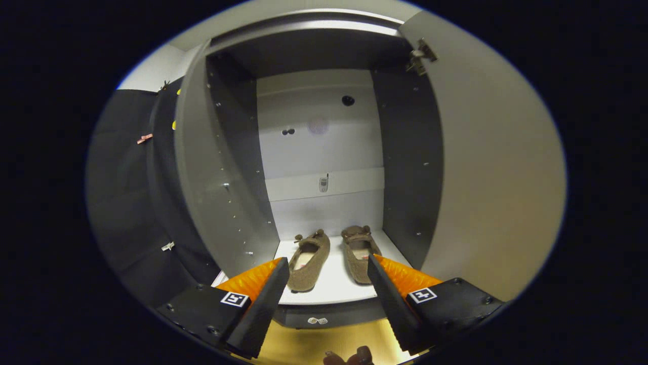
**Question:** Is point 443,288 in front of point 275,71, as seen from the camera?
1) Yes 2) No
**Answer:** 1)

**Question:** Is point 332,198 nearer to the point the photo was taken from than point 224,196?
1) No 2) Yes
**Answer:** 1)

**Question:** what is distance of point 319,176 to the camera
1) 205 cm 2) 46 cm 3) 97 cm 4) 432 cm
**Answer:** 2)

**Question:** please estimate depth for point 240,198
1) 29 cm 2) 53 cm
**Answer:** 1)

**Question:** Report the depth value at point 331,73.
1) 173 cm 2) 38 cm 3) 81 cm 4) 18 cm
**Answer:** 2)

